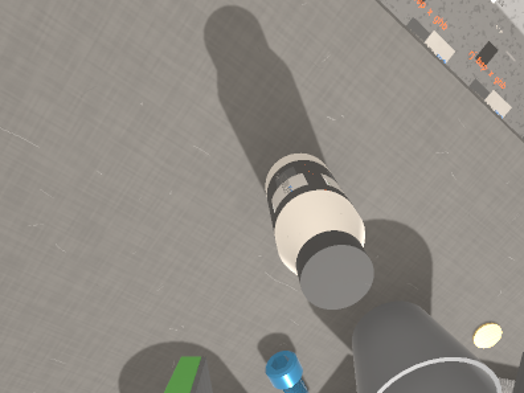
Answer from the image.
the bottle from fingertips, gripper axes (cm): left: 1; up: 0; forward: 8
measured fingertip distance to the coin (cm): 27
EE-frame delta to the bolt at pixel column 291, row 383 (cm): left: 3; down: 15; forward: 14
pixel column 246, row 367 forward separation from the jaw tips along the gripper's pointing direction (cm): 15
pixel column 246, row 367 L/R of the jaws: left
